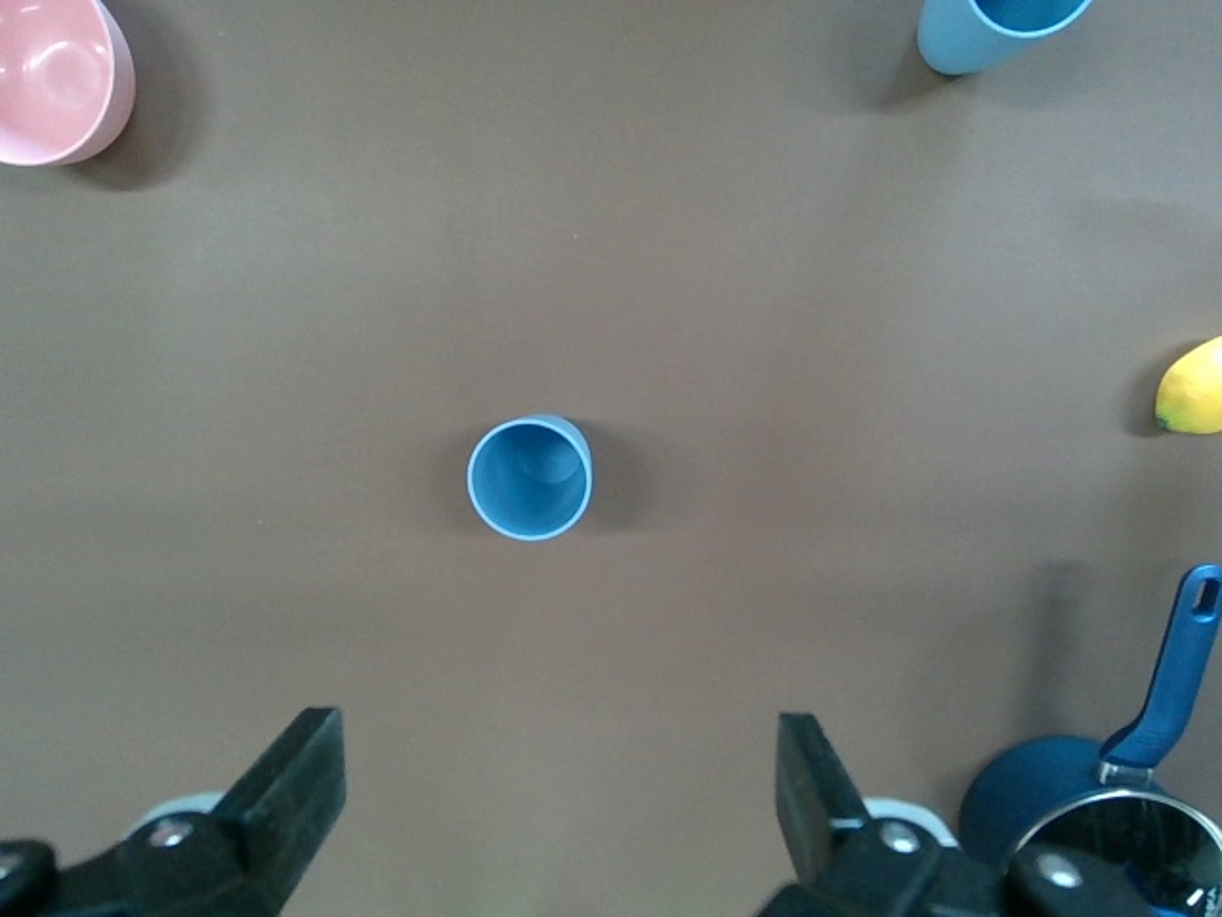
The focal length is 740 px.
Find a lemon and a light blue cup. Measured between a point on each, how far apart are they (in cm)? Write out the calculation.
Lemon: pixel (1190, 390), depth ≈ 50.9 cm
Light blue cup: pixel (531, 467), depth ≈ 57.3 cm
Gap in the image plane ≈ 46.8 cm
Depth gap = 57.3 - 50.9 = 6.4 cm
Straight-line distance = sqrt(gap in the image plane^2 + depth gap^2) = sqrt(46.8^2 + 6.4^2) = 47.2 cm
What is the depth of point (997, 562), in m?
0.576
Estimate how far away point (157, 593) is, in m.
0.605
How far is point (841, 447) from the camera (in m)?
0.564
